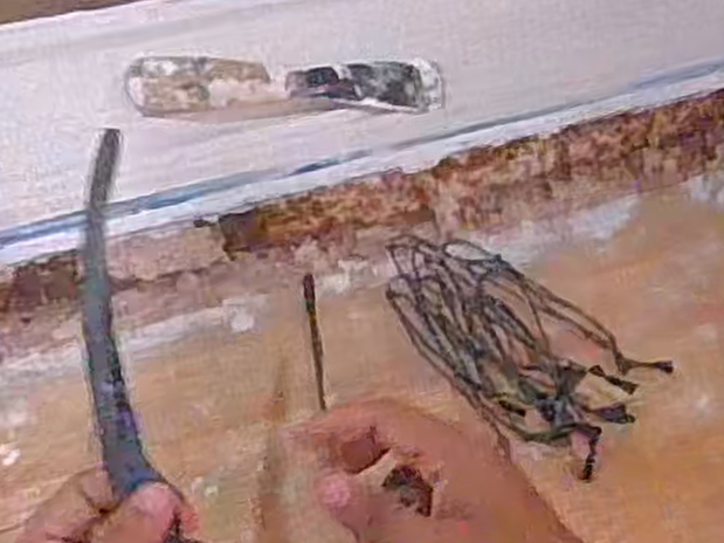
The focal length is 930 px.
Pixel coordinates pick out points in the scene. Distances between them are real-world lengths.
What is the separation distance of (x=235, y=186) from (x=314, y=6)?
0.673 feet

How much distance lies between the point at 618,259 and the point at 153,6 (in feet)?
1.122

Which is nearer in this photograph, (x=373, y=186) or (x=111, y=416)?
(x=111, y=416)

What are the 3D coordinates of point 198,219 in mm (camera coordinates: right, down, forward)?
(-84, -27, 489)

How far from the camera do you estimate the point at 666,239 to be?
566mm

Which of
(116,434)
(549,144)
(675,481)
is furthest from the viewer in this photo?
(549,144)

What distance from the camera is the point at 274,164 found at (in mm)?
519

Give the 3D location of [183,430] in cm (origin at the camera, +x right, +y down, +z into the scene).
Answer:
(-8.9, 7.9, 47.3)

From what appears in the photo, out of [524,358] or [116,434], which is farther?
[524,358]

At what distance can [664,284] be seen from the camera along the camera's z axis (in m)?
0.544

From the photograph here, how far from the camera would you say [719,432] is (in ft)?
1.544

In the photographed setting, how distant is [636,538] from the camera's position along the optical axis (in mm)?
430

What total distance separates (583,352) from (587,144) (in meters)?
0.153

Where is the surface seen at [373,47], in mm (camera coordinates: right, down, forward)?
(9, -161, 674)

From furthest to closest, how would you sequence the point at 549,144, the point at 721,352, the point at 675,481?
1. the point at 549,144
2. the point at 721,352
3. the point at 675,481

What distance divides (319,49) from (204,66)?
15.1cm

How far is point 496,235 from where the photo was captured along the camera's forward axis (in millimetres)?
558

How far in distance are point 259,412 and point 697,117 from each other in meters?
0.340

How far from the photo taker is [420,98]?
0.541 metres

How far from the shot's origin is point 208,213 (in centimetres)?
49.0

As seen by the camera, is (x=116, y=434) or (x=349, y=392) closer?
(x=116, y=434)

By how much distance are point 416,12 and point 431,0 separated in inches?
0.51

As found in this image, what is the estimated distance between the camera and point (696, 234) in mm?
566
